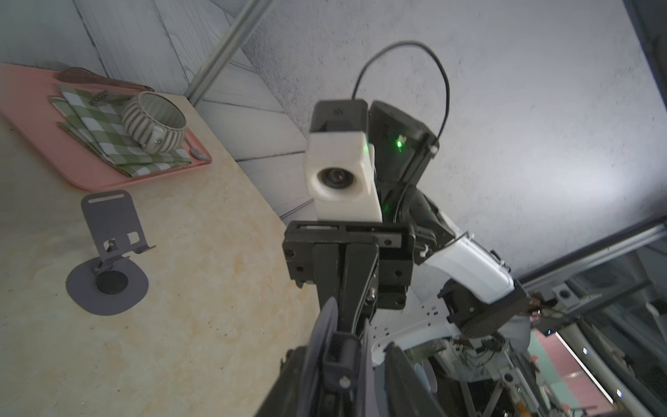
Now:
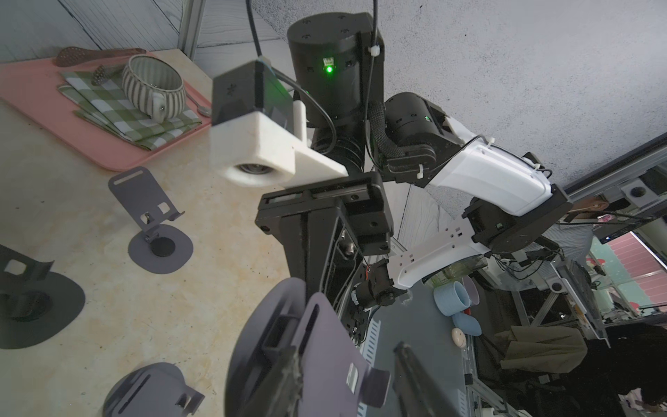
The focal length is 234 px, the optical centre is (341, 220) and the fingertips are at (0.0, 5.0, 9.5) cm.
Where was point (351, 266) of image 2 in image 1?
[368, 313]
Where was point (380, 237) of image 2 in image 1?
[398, 289]
